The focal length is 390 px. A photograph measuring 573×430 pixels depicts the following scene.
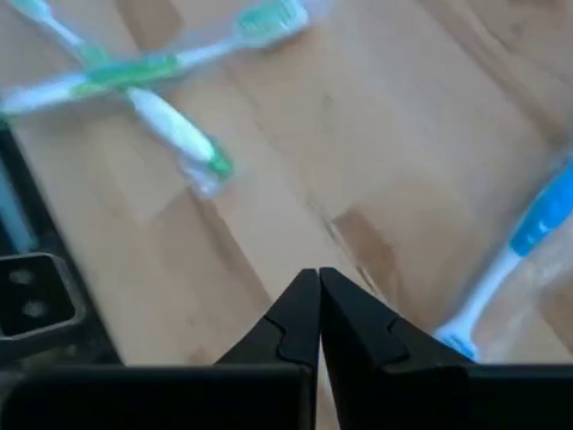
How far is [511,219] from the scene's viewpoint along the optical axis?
0.461 feet

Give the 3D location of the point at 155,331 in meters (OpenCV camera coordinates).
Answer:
(-0.067, 0.060, 0.197)

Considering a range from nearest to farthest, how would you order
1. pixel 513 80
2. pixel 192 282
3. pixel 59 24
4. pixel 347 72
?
pixel 513 80
pixel 347 72
pixel 192 282
pixel 59 24

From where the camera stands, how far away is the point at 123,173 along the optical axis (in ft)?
0.677

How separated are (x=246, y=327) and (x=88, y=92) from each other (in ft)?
0.469

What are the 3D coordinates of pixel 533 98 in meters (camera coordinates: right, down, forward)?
(0.089, -0.042, 0.139)

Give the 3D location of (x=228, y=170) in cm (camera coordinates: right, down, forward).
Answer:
(-2.7, -2.1, 18.3)

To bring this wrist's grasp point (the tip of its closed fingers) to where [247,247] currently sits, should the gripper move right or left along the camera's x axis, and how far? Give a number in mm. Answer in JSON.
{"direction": "left", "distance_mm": 28}

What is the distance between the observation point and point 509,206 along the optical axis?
0.462ft

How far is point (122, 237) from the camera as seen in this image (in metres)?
0.206

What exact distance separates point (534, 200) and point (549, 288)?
0.032 m

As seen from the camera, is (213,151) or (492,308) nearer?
(492,308)

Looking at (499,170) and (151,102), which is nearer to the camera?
(499,170)

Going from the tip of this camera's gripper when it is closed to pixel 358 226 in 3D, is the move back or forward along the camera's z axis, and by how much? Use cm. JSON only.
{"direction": "forward", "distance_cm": 5.2}

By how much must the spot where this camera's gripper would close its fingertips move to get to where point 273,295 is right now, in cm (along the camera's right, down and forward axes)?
(-1.6, 1.8, 6.5)

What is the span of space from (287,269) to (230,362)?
0.115m

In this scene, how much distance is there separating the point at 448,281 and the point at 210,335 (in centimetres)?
11.0

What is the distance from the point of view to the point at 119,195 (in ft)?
0.680

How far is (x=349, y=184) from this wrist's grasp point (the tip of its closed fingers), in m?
0.064

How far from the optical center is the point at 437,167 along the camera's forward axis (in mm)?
150

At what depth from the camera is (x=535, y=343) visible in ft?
0.449

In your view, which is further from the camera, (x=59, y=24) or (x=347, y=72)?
(x=59, y=24)

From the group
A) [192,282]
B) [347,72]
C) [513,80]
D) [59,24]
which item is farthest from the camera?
[59,24]

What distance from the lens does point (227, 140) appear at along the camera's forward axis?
184 mm

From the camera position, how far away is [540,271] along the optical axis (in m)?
0.137

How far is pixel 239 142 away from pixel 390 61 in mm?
75

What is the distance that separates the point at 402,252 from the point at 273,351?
105mm
